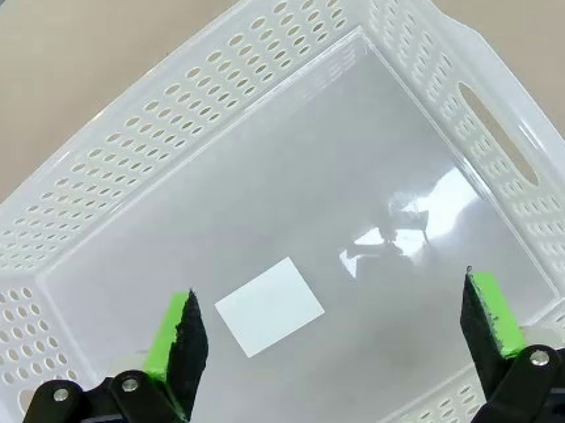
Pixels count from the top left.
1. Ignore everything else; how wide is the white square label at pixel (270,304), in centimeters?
3.5 centimeters or so.
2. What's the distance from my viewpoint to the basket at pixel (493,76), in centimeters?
Somewhere near 16.9 centimeters.
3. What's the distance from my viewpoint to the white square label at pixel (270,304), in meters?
0.242 meters or so.
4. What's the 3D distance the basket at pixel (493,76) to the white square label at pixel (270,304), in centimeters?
That's roughly 16.0 centimeters.
